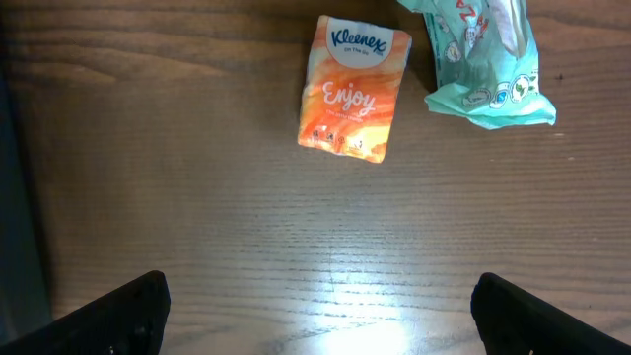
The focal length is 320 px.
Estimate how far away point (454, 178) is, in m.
0.212
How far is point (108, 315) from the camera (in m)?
0.074
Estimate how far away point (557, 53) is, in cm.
19.6
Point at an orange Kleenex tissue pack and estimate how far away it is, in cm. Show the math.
Pixel: (358, 57)
Opposite edges: (335, 153), (366, 24)
Apparent size = sqrt((366 - 335)**2 + (153 - 24)**2) = 133 px
Physical size ~ 7.1 cm
Distance = focal length * physical size / apparent size = 320 * 7.1 / 133 = 17.1 cm
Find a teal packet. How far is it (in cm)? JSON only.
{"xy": [487, 93], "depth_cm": 15.9}
